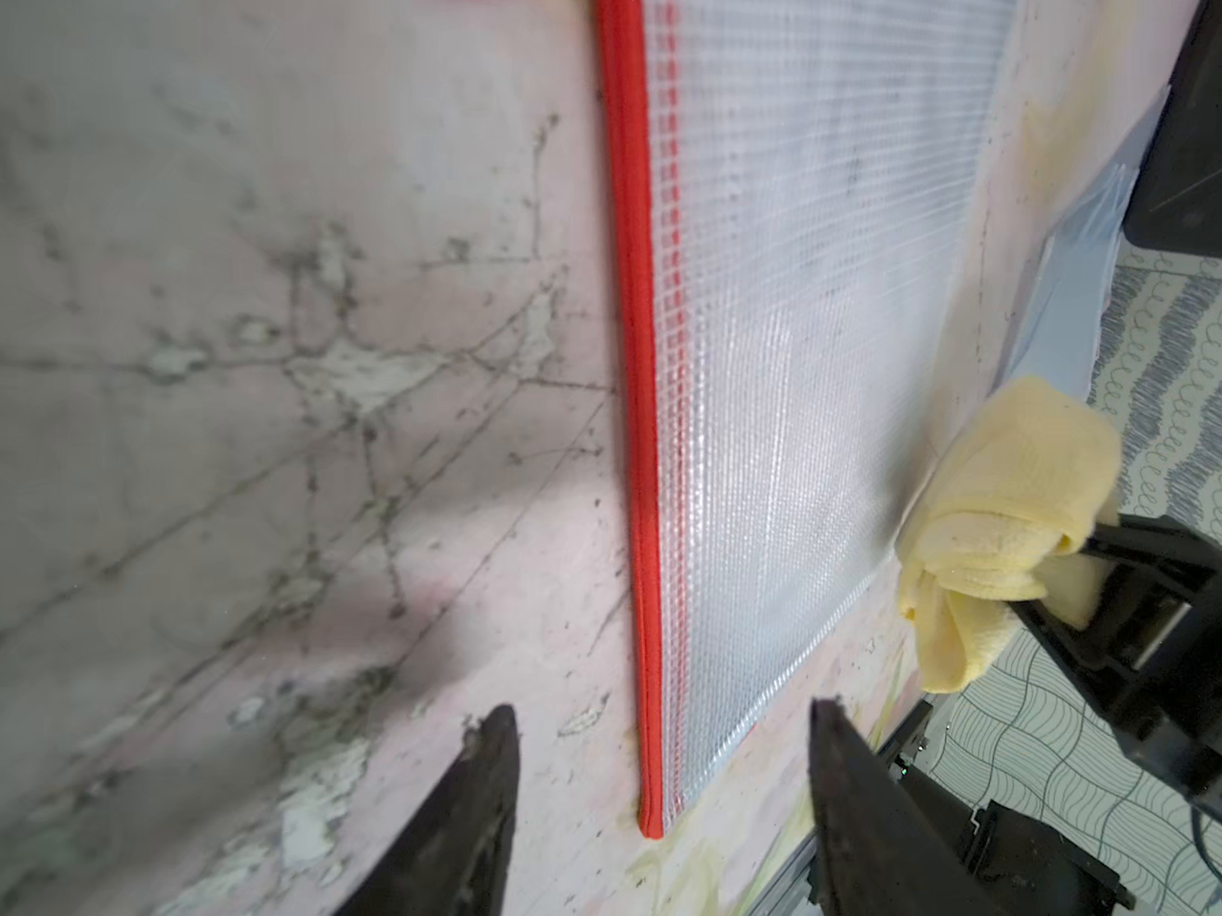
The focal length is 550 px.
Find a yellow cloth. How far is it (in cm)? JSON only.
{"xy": [1007, 496], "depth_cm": 18.9}
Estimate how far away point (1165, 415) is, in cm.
54.0
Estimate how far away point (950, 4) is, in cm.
14.1
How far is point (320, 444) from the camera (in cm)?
7.1
